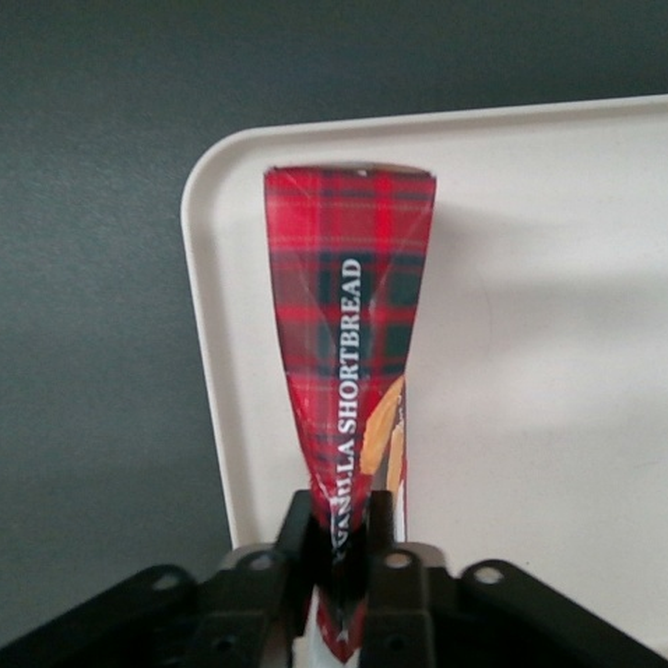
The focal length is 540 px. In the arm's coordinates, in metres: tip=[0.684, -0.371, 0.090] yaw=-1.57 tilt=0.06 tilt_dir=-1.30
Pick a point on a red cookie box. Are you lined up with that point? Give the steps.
Red cookie box: at (350, 351)
Where the gripper would land: (340, 516)
Gap right in the picture ≈ 0.004 m
Gap up in the picture ≈ 0.056 m
Picture right, in the arm's axes = (cos(yaw), sin(yaw)) = (cos(-1.57), sin(-1.57)) = (0.001, -1.000)
Picture up, in the arm's axes = (-sin(yaw), cos(yaw)) = (1.000, 0.001)
Move = gap right * picture right + gap up * picture up = 0.004 * (0.001, -1.000) + 0.056 * (1.000, 0.001) = (0.056, -0.004) m
Goal = tip + move = (0.684, -0.371) + (0.056, -0.004) = (0.740, -0.375) m
Length of the move = sqrt(0.056^2 + (-0.004)^2) = 0.056 m
Lined up (within 0.02 m)? 0.056 >= 0.02, so no
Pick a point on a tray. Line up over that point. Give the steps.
Tray: at (600, 351)
Where the gripper would land: (340, 516)
Gap right in the picture ≈ 0.116 m
Gap up in the picture ≈ 0.035 m
Picture right, in the arm's axes = (cos(yaw), sin(yaw)) = (cos(-1.57), sin(-1.57)) = (0.001, -1.000)
Picture up, in the arm's axes = (-sin(yaw), cos(yaw)) = (1.000, 0.001)
Move = gap right * picture right + gap up * picture up = 0.116 * (0.001, -1.000) + 0.035 * (1.000, 0.001) = (0.035, -0.116) m
Goal = tip + move = (0.684, -0.371) + (0.035, -0.116) = (0.719, -0.487) m
Length of the move = sqrt(0.035^2 + (-0.116)^2) = 0.121 m
Lined up already (within 0.02 m)? 0.121 >= 0.02, so no
